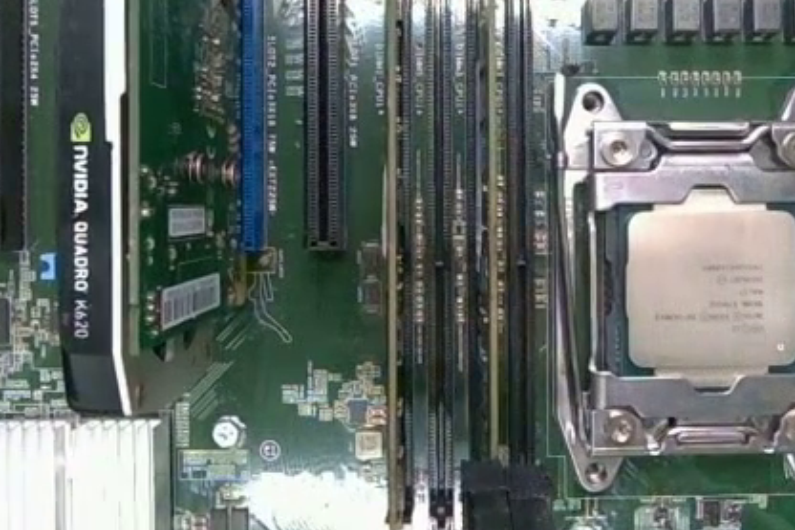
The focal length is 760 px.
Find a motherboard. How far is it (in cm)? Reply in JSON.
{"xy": [364, 117], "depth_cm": 19.2}
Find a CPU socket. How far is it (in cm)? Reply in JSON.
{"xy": [708, 337], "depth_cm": 18.7}
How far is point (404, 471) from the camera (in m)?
0.19
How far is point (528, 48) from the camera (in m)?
0.19
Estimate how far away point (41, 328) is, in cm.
19.0
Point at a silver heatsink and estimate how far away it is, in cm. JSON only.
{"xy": [69, 496], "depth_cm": 18.0}
